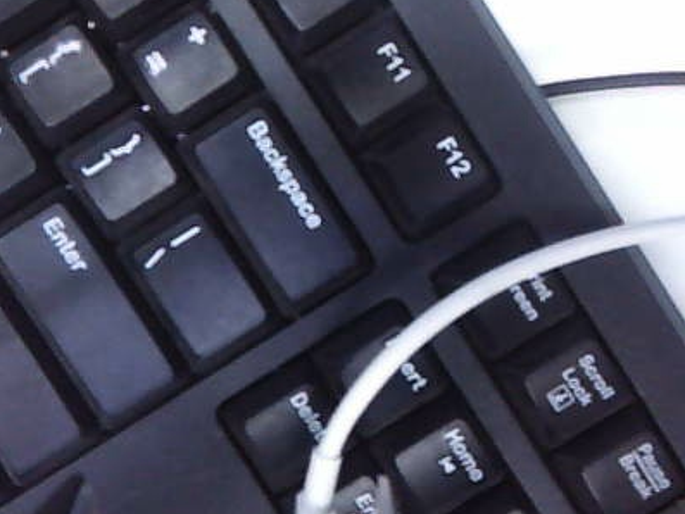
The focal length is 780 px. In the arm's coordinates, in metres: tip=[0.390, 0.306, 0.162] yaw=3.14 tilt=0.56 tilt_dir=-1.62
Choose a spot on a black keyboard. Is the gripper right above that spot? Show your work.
Black keyboard: pixel (140, 109)
Spot straight below the gripper: (257, 391)
Gap right in the image: about -0.021 m
Gap up in the image: about 0.050 m
Image right, in the arm's axes = (cos(yaw), sin(yaw)) = (cos(3.14), sin(3.14)) = (-1.000, 0.002)
Image up, in the arm's axes = (-sin(yaw), cos(yaw)) = (-0.002, -1.000)
Move = gap right * image right + gap up * image up = -0.021 * (-1.000, 0.002) + 0.050 * (-0.002, -1.000) = (0.021, -0.050) m
New position = tip + move = (0.390, 0.306) + (0.021, -0.050) = (0.411, 0.256) m
Distance to move = sqrt(0.021^2 + (-0.050)^2) = 0.054 m
Lined up (within 0.02 m)? 0.054 >= 0.02, so no
